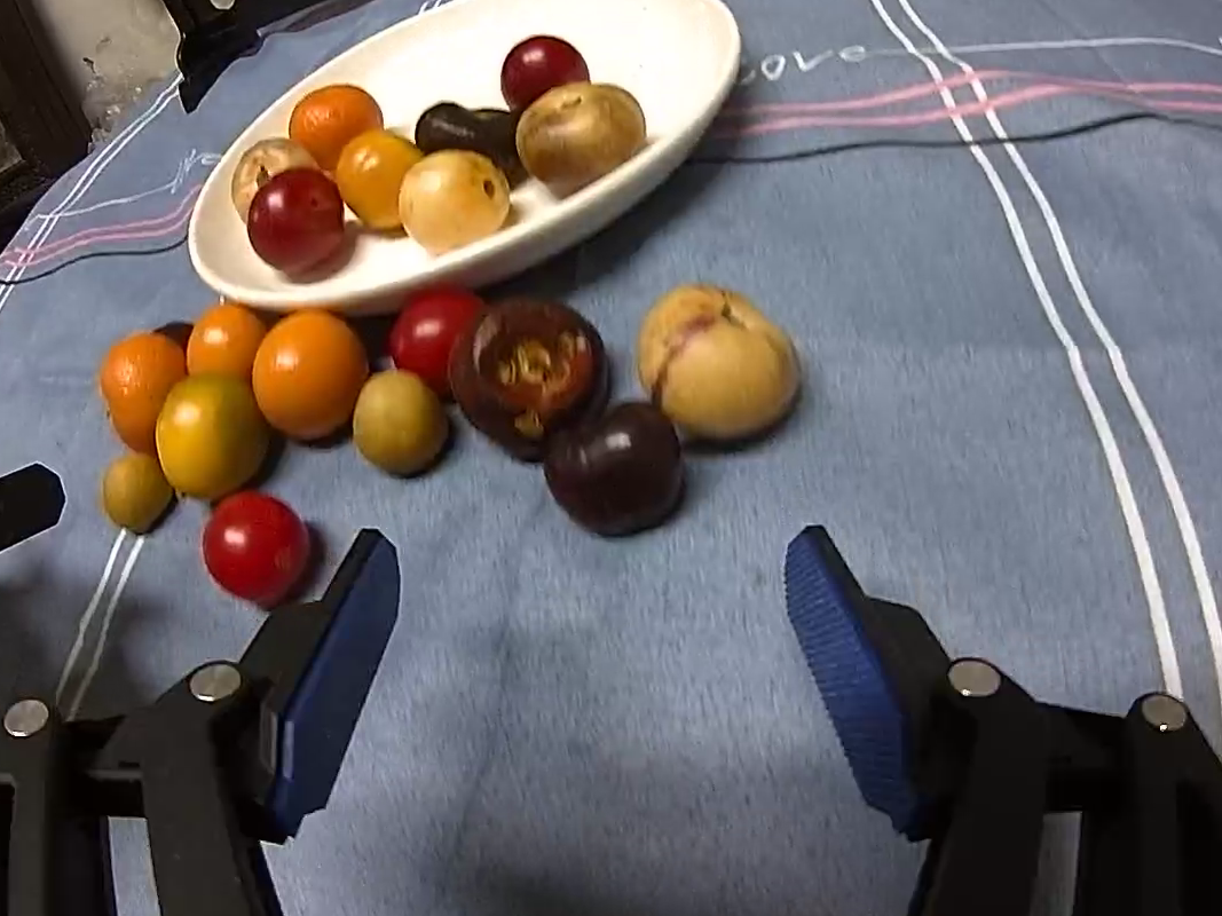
<question>From the camera's view, to reach the cracked tan fruit near column 717, row 362, which way must the red tomato near column 255, row 547 travel horizontally?</question>
<answer>right</answer>
<question>Which is it in the photo: is the red tomato near column 255, row 547 to the left or to the right of the white oval plate near column 673, row 36?</question>
<answer>left</answer>
<question>Which way, left or right, should the red tomato near column 255, row 547 be dragged across the image to reach the dark plum near column 612, row 467?</question>
<answer>right</answer>
<question>From this view, does the dark plum near column 612, row 467 appear narrower than 0.8 inches?</question>
<answer>no</answer>
<question>The white oval plate near column 673, row 36 is fixed in place. Closer to the camera or farther from it: which way does the dark plum near column 612, row 467 have to go to reach it?</question>
<answer>farther</answer>
<question>The white oval plate near column 673, row 36 is fixed. To meet it, should the red tomato near column 255, row 547 go farther from the camera or closer to the camera? Reply with one of those two words.</question>
<answer>farther</answer>
